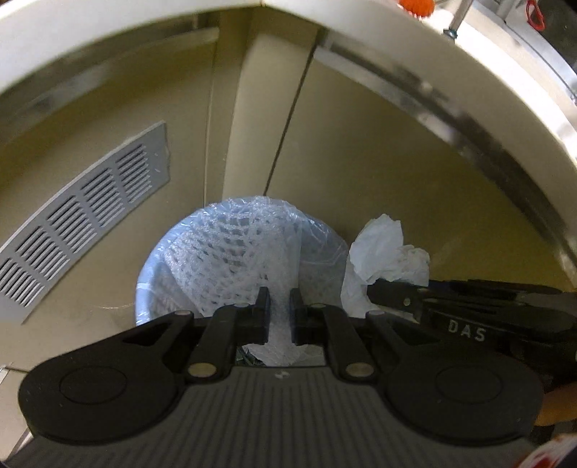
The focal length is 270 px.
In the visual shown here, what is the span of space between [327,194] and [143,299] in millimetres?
227

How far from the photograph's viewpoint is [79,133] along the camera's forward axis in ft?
0.45

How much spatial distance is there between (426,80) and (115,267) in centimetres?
35.0

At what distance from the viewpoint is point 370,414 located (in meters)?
0.04

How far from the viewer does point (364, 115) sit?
0.712ft

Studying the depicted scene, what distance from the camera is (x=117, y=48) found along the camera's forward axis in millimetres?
115

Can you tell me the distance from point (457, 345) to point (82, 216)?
254mm

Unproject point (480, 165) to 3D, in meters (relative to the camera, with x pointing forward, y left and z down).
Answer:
(0.178, -0.168, -0.052)

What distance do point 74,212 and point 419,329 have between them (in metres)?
0.24

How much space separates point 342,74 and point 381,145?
7.3 centimetres

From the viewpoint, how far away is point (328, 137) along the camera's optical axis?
25.5 cm

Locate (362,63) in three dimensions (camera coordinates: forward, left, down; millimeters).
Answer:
(185, -67, -135)

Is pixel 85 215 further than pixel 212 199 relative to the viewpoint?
No

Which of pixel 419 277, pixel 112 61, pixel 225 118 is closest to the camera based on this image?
pixel 112 61

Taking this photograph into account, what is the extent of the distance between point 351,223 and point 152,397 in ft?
0.96

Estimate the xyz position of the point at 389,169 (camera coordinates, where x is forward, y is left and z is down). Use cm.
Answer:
(23.8, -10.3, -5.5)

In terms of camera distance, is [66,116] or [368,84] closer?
[66,116]

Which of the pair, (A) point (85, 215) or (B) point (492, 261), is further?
(B) point (492, 261)

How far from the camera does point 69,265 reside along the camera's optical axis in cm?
19.1

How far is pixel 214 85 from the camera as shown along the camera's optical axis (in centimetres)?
23.6

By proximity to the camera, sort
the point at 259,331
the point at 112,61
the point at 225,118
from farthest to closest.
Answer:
the point at 225,118 > the point at 112,61 > the point at 259,331

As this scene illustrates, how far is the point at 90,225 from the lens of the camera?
7.71 inches

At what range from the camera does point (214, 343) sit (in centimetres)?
7.3
